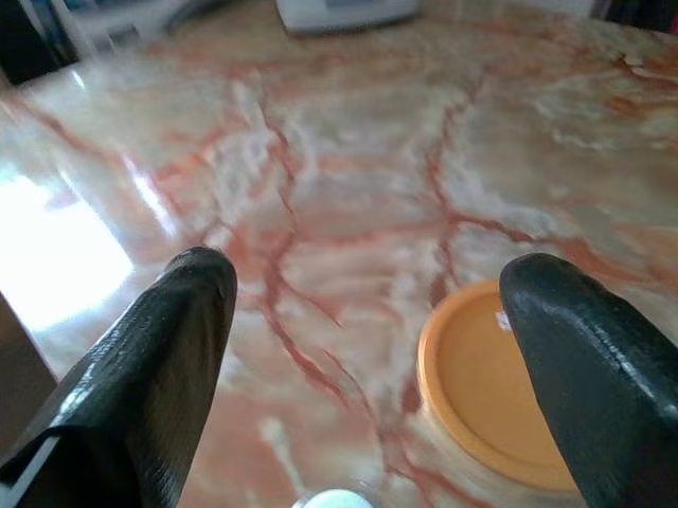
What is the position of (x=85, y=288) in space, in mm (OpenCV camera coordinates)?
(-221, 31, 363)

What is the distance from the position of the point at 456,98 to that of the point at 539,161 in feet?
0.484

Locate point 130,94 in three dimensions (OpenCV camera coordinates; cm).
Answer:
(-29.4, -21.8, 58.6)

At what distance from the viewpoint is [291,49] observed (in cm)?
65.9

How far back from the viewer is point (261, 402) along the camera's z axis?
29.1 cm

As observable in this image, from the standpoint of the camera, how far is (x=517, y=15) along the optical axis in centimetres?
74.2

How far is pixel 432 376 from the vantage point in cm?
23.9

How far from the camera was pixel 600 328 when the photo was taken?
68 millimetres

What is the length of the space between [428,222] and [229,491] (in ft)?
0.871

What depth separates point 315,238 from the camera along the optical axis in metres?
0.387

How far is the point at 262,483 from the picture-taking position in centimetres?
25.7

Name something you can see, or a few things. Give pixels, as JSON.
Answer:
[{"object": "white cap", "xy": [334, 497]}, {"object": "bowl", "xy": [477, 382]}]

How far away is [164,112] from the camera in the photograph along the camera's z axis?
54.5cm

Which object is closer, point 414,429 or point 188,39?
point 414,429

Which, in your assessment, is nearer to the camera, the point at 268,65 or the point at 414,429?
the point at 414,429

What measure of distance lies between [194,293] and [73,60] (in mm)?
1077

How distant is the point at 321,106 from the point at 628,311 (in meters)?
0.508

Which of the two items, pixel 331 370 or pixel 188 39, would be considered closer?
pixel 331 370
